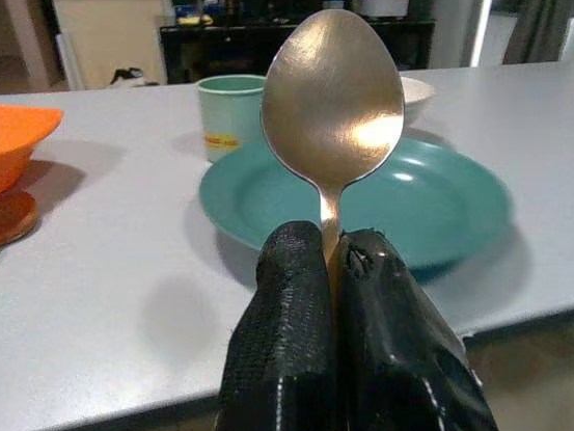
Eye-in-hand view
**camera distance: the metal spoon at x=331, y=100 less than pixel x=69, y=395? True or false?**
true

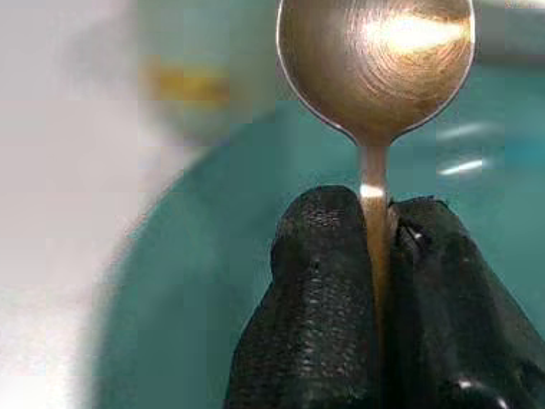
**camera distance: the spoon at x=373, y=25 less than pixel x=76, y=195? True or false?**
true

